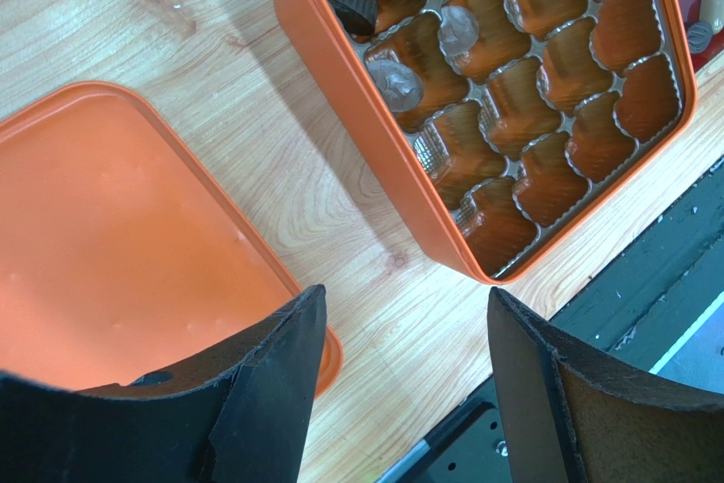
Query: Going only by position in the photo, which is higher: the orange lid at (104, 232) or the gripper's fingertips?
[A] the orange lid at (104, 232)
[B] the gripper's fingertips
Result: [A]
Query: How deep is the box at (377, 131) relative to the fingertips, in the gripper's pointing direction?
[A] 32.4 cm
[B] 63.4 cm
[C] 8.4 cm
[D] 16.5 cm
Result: [C]
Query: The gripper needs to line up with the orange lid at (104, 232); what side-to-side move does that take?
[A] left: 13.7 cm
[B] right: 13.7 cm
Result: [A]
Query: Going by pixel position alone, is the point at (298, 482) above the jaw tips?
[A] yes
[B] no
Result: [B]
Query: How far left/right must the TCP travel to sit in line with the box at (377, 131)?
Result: Left: 1.4 cm.
